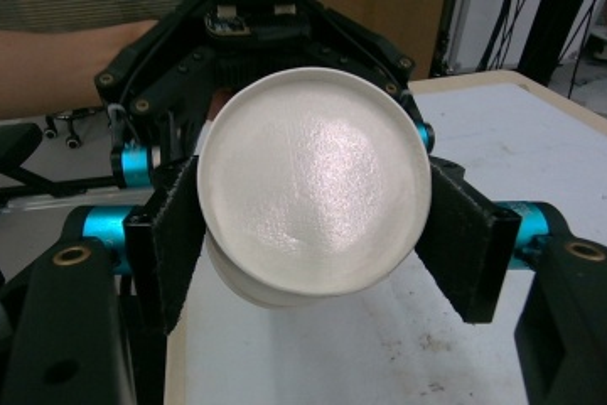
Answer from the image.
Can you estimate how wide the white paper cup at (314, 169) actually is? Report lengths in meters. It measures about 0.058 m.
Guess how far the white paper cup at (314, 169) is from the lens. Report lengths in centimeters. That's 9.5 cm.
